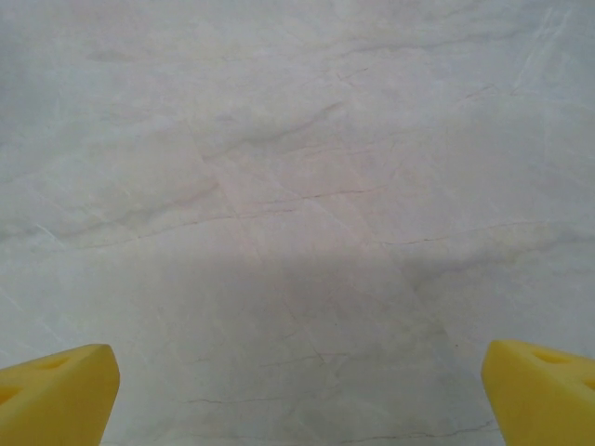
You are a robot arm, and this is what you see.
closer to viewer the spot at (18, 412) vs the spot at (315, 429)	spot at (18, 412)
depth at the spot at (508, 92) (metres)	0.235
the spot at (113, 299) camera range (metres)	0.177
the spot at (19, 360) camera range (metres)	0.165
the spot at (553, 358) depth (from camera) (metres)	0.079
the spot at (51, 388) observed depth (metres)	0.071
